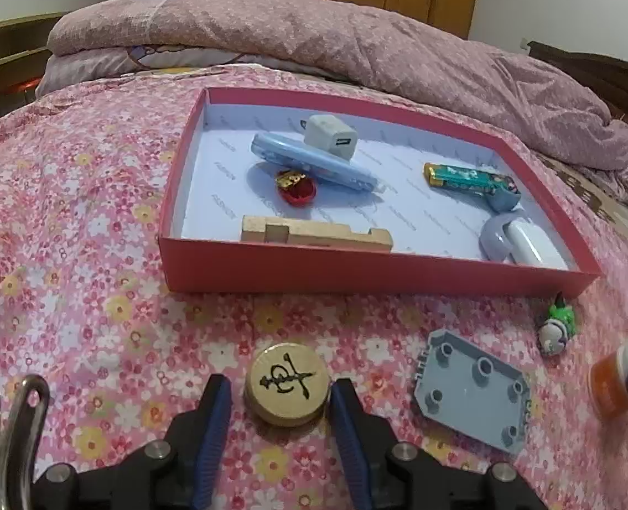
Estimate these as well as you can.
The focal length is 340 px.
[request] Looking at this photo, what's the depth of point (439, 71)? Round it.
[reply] 64 centimetres
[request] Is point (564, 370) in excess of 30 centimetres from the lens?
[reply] No
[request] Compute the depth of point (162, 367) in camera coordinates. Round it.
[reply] 12 centimetres
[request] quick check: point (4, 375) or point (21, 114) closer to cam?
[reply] Point (4, 375)
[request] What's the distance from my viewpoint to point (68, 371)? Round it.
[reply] 10 centimetres
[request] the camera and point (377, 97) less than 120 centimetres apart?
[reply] Yes
